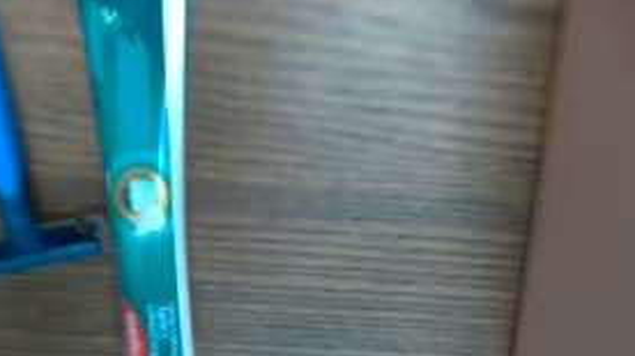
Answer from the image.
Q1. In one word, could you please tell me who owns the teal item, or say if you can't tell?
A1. Unknown

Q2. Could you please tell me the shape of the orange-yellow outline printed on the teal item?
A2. A round ring

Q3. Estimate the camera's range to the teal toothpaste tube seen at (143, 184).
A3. Maybe 21.4 centimeters.

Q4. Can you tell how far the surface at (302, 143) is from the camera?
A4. Its depth is about 23.4 centimeters.

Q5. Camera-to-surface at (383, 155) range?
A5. The depth is 23.7 centimeters.

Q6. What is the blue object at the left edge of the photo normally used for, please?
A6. It looks like a razor, which is normally used for shaving hair.

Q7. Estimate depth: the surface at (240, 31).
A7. I'd estimate 22.9 centimeters.

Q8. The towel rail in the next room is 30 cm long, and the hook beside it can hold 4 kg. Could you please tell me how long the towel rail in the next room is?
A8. The towel rail in the next room is 30 cm long.

